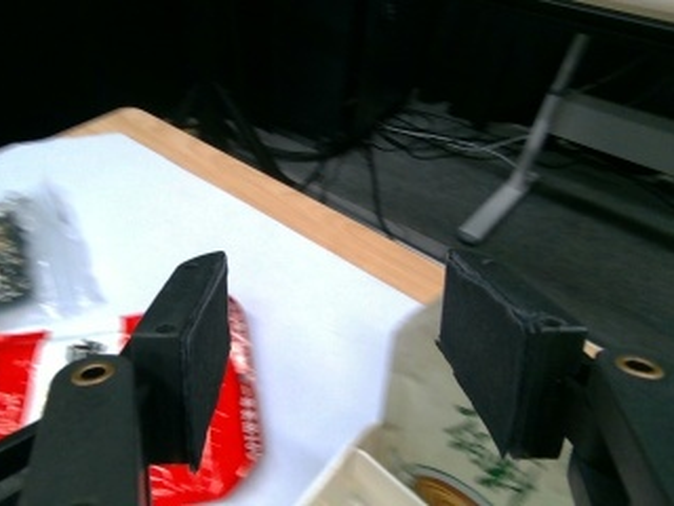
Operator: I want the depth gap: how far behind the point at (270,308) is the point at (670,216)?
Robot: 1.32 meters
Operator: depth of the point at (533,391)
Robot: 0.07 meters
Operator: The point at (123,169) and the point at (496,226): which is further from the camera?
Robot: the point at (496,226)
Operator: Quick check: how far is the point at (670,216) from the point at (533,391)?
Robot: 2.02 meters
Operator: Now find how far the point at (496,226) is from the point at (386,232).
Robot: 0.38 meters
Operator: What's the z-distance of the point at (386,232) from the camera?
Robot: 1.52 meters
